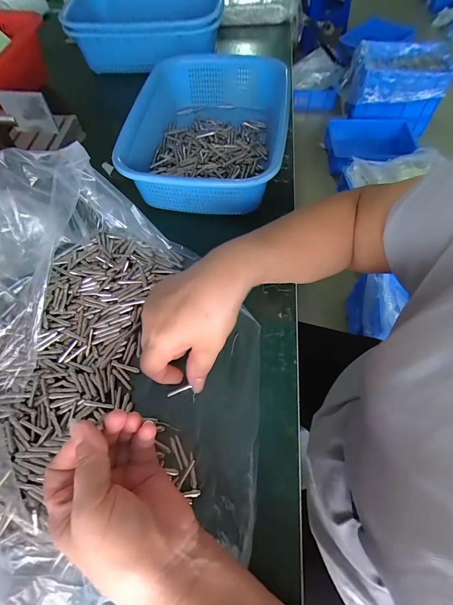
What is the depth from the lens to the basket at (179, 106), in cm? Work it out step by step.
Edges: (118, 137), (287, 136)
Physical size across the view ≈ 24.6 cm
Size in the image = sqrt((287 - 118)^2 + (137 - 136)^2) = 169 px
Focal length ≈ 320 px
Depth = focal length * physical size / size in the image = 320 * 24.6 / 169 = 46.6 cm
